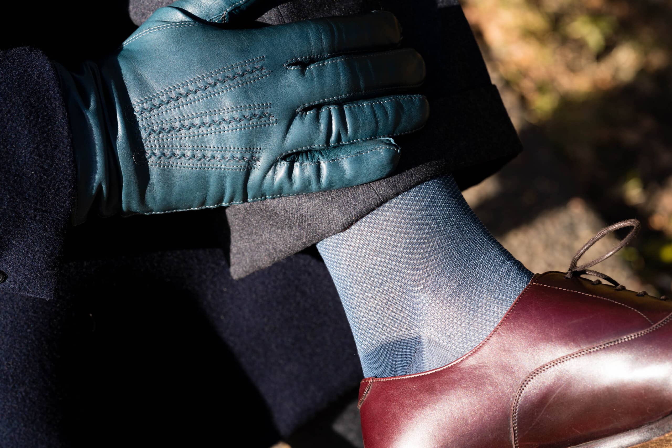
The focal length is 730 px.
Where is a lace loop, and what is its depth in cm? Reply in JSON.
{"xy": [605, 256], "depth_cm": 42.4}
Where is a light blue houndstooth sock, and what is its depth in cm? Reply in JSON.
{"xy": [422, 281], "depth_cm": 44.9}
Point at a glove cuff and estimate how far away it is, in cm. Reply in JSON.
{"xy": [90, 142], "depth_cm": 39.7}
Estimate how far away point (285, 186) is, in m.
0.438
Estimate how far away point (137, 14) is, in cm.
48.6
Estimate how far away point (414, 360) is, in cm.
44.6
